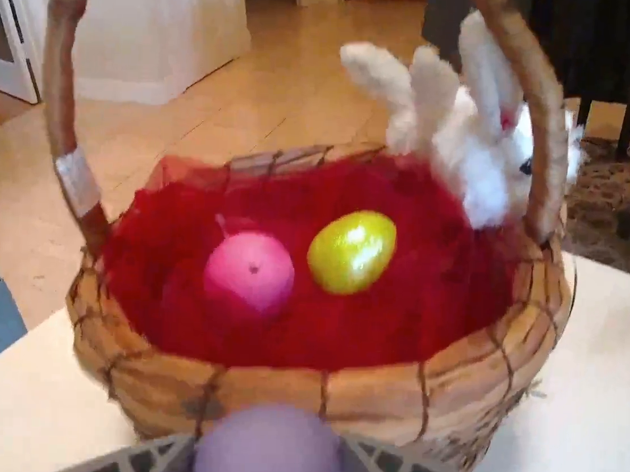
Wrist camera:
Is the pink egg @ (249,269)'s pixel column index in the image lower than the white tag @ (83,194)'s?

no

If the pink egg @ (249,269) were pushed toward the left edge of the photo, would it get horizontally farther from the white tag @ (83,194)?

no

